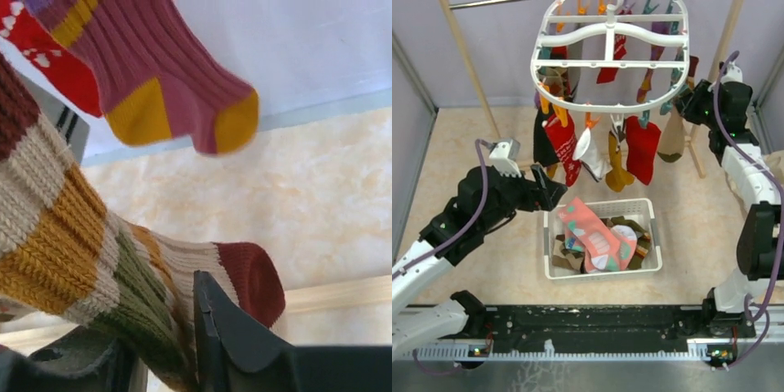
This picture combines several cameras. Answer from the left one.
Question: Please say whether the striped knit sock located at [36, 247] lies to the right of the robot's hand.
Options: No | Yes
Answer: No

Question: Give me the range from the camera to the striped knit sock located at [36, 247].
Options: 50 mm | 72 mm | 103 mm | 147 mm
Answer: 72 mm

